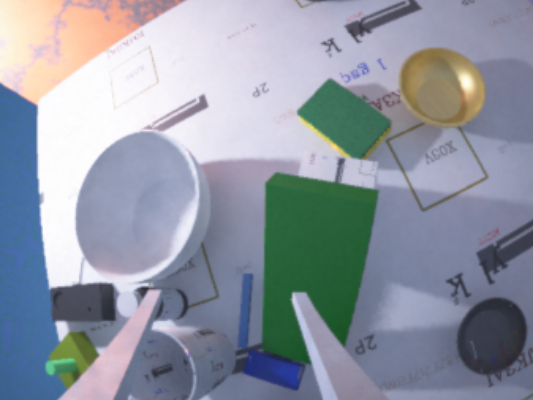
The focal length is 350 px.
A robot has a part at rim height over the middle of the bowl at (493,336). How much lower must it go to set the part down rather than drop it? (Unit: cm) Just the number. 2.0
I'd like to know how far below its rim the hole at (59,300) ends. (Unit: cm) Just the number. 0.4
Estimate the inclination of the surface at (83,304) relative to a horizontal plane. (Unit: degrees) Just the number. 0
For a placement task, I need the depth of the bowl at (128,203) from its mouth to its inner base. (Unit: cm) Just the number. 8.6
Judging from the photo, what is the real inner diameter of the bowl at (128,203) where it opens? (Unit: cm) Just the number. 19.9
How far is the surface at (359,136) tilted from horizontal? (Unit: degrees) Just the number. 0
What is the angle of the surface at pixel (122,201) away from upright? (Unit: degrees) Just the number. 44
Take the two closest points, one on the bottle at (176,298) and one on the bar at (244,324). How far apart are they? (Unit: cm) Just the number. 7.8
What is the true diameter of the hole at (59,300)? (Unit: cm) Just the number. 3.0
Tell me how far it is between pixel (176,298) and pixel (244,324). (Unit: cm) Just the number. 9.4
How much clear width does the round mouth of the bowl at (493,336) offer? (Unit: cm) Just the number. 8.6
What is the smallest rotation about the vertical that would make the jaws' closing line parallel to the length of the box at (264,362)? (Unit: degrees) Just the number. 15
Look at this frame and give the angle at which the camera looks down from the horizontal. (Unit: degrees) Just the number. 68
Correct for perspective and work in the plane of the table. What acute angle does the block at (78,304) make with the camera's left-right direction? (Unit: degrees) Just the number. 9
